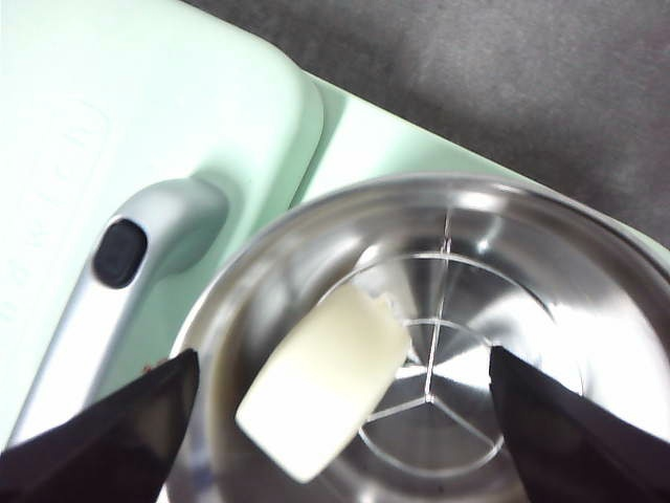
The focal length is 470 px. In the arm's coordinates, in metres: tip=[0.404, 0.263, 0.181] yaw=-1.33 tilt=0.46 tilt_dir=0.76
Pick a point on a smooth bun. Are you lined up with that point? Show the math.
Smooth bun: at (324, 384)
Spot straight below the gripper: (360, 351)
Error right in the picture ≈ -0.010 m
Error up in the picture ≈ -0.009 m
Picture right, in the arm's axes = (cos(yaw), sin(yaw)) = (cos(-1.33), sin(-1.33)) = (0.238, -0.971)
Picture up, in the arm's axes = (-sin(yaw), cos(yaw)) = (0.971, 0.238)
Move = error right · picture right + error up · picture up = -0.010 · (0.238, -0.971) + (-0.009) · (0.971, 0.238) = (-0.011, 0.008) m
Goal = tip + move = (0.404, 0.263) + (-0.011, 0.008) = (0.393, 0.271) m
Distance to move = √((-0.011)² + 0.008²) = 0.014 m
Lined up (within 0.02 m)? 0.014 < 0.02, so yes
